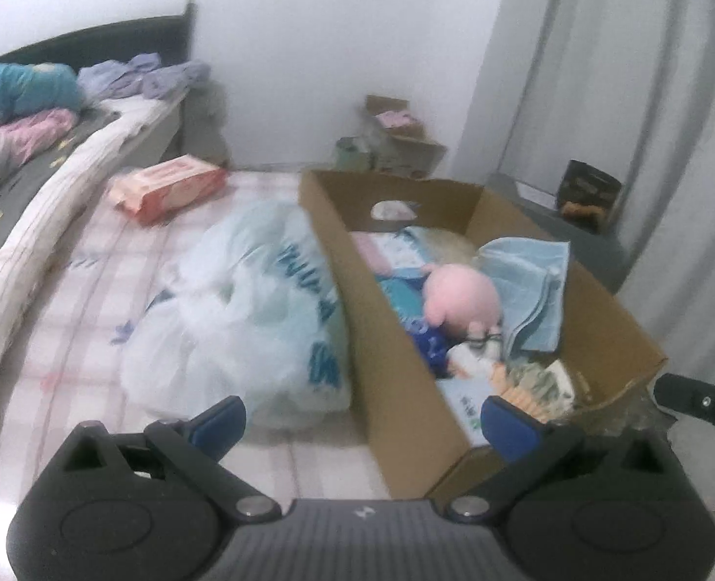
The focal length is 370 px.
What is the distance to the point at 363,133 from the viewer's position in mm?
1922

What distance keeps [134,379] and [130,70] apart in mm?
1702

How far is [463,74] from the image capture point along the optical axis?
146.7 cm

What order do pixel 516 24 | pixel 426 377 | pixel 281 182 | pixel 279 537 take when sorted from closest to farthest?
pixel 279 537 < pixel 426 377 < pixel 281 182 < pixel 516 24

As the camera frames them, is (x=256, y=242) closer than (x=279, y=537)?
No

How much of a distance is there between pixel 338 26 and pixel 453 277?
72.32 inches

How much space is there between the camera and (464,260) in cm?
48.5

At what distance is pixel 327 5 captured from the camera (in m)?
1.458

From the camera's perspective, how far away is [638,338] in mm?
304

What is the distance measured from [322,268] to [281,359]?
9.1 centimetres

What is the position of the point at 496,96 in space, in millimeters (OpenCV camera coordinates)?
(646, -926, 1450)

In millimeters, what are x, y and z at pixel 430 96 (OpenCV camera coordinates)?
(387, -1057, 1737)

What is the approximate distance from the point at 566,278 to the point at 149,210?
1.932 feet

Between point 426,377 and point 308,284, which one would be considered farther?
point 308,284

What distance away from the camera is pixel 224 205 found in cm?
56.3

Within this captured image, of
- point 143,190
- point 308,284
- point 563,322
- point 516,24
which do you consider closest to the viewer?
point 308,284

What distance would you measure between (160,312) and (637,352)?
466 mm

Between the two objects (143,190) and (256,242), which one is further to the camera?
(143,190)

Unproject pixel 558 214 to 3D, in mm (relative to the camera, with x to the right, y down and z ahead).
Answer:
(698, -275, 1110)

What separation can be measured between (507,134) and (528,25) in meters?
0.597

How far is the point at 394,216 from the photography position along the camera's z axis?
51.6cm

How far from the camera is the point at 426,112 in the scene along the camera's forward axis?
5.884ft

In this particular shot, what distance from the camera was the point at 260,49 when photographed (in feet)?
5.043
